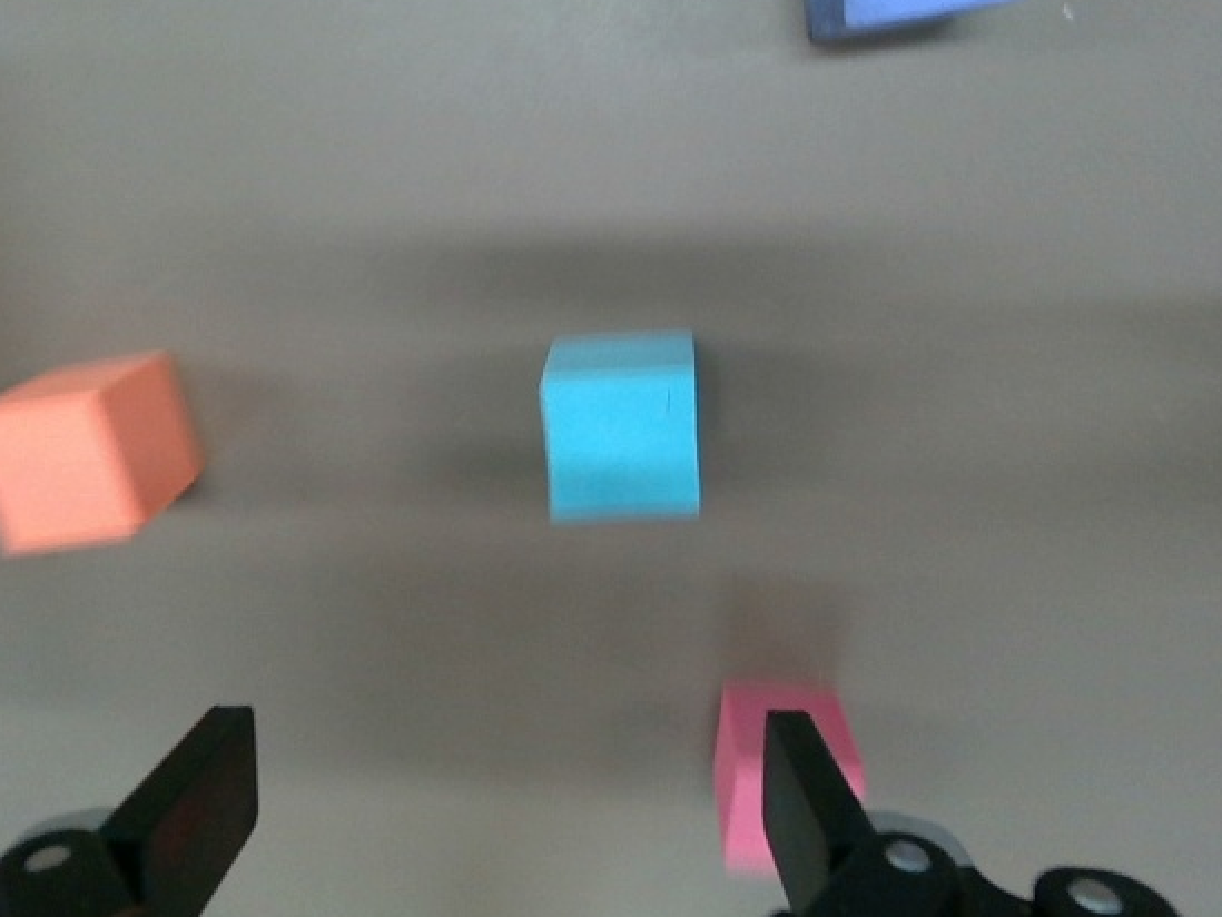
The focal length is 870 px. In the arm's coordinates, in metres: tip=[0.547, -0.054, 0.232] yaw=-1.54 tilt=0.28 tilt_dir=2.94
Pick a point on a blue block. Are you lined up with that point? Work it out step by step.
Blue block: at (617, 392)
Where the gripper would land: (571, 397)
Error right in the picture ≈ 0.018 m
Error up in the picture ≈ 0.001 m
Picture right, in the arm's axes = (cos(yaw), sin(yaw)) = (cos(-1.54), sin(-1.54)) = (0.031, -1.000)
Picture up, in the arm's axes = (-sin(yaw), cos(yaw)) = (1.000, 0.031)
Move = error right · picture right + error up · picture up = 0.018 · (0.031, -1.000) + 0.001 · (1.000, 0.031) = (0.002, -0.018) m
Goal = tip + move = (0.547, -0.054) + (0.002, -0.018) = (0.549, -0.072) m
Distance to move = √(0.002² + (-0.018)²) = 0.018 m
Lined up (within 0.02 m)? 0.018 < 0.02, so yes
